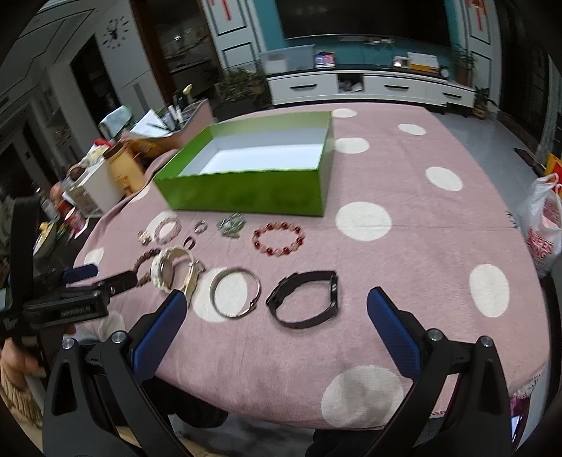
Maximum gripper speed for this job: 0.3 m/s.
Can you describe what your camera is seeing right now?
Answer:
I see a room with a table covered by a pink polka-dot cloth, on which bracelets, rings and a green box are laid out, with a TV and white drawers in the background.
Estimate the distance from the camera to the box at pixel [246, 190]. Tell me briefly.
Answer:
Around 27.9 centimeters.
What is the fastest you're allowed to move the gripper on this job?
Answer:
The gripper may move at up to 0.3 m/s.
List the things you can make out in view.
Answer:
I can make out bracelets, small rings, a green box with a white interior, a polka-dot tablecloth, a television, white drawers, potted plants and a plastic bag.
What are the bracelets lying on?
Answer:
They are lying on a table covered with a pink cloth with white dots.
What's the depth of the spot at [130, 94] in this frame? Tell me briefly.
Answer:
203.4 centimeters, roughly.
